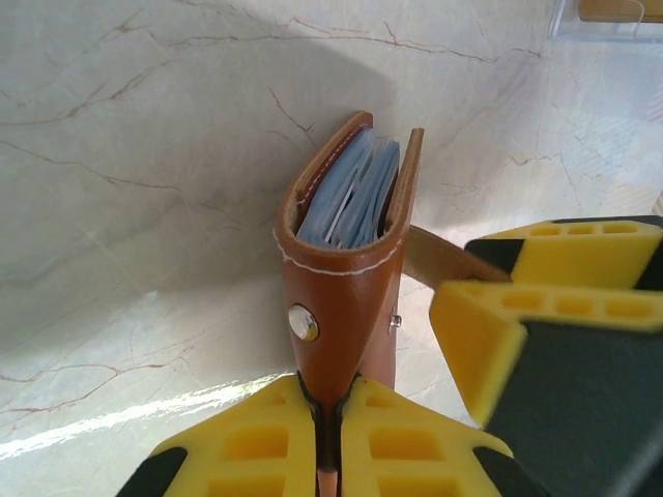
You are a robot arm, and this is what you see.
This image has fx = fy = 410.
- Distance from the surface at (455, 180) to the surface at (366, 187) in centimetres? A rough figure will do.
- Approx. 8 cm
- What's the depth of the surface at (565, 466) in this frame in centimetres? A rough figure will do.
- Approx. 10 cm
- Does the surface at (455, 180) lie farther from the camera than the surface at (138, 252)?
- Yes
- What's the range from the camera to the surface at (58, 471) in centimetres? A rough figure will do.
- Approx. 10 cm
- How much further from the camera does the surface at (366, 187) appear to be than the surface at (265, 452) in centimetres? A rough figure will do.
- Approx. 4 cm
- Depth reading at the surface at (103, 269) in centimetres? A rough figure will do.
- Approx. 9 cm
